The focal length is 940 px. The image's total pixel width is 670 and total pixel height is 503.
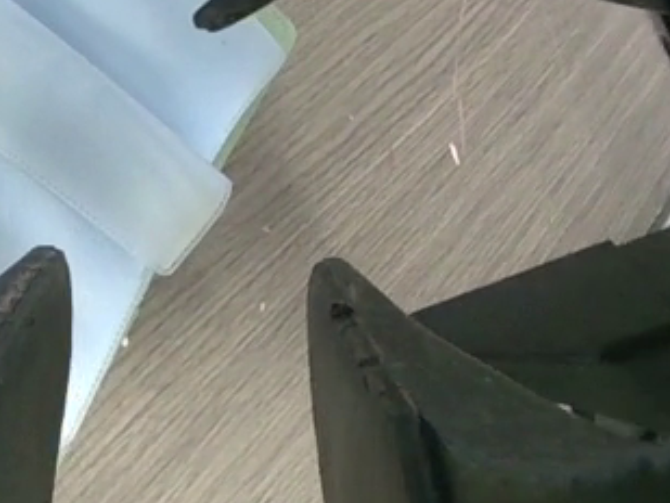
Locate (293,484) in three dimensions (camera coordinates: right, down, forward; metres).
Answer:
(-0.013, 0.069, 0.288)

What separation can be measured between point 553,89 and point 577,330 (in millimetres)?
241

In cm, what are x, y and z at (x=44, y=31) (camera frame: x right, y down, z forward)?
(-7.4, -5.6, 22.7)

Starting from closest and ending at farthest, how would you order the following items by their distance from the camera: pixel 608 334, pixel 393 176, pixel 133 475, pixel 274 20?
1. pixel 608 334
2. pixel 133 475
3. pixel 274 20
4. pixel 393 176

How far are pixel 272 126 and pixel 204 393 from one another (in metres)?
0.086

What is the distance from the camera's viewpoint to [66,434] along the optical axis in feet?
0.758

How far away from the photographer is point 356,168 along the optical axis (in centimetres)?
32.1

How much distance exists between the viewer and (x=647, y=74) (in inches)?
18.36

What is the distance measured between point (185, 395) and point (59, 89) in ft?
0.303

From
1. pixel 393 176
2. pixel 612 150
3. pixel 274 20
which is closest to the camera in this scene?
pixel 274 20

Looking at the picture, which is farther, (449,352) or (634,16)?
(634,16)

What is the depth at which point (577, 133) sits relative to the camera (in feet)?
1.370

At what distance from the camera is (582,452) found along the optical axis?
7.3 centimetres

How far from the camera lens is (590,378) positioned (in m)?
0.175

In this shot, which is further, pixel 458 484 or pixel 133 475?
pixel 133 475

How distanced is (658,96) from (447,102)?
159 mm

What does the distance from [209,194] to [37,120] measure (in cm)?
5.0

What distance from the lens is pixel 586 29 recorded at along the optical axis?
17.05 inches

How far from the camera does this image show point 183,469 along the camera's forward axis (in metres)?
0.261

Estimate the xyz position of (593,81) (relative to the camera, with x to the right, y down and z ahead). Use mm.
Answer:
(113, -77, 432)

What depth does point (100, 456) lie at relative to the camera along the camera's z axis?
0.243 meters

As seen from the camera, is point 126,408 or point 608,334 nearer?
point 608,334
